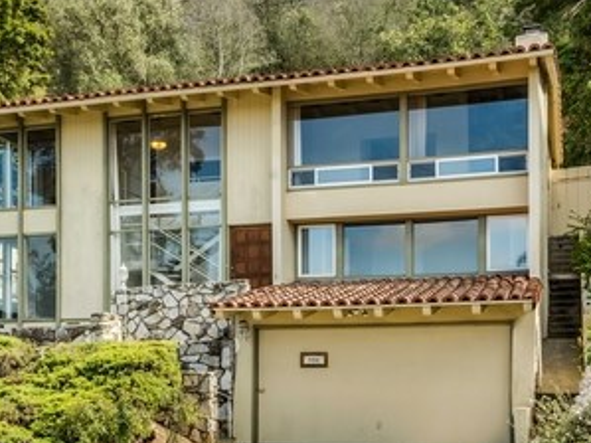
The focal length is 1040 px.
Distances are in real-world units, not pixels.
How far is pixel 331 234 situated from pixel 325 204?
66 cm

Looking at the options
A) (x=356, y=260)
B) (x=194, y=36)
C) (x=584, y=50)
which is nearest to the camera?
(x=356, y=260)

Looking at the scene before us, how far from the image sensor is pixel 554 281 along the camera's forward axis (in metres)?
22.8

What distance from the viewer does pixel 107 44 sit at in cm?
3811

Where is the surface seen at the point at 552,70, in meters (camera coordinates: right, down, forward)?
(4.99, -2.94, 20.39)

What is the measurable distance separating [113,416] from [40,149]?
10.5m

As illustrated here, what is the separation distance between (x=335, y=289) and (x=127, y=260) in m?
5.34

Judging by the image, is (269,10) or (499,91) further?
(269,10)

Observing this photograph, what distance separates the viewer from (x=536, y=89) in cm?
1967

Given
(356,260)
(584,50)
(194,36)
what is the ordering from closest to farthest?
(356,260) < (584,50) < (194,36)

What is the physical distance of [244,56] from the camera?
4065cm

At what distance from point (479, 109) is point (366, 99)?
225 cm

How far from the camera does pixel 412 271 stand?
20.4 m

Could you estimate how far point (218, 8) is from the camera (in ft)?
140

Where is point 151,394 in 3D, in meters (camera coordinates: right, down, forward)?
(-2.17, 2.60, 15.47)

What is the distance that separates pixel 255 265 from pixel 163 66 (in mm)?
17952

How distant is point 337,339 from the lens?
18.8m

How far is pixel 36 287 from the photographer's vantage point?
75.3 feet

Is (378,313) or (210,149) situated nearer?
(378,313)

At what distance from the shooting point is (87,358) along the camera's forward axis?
16043 millimetres

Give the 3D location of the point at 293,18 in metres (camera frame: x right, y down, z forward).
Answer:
(-0.09, -8.23, 42.30)

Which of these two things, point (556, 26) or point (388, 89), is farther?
point (556, 26)

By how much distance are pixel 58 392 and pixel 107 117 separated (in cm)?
894
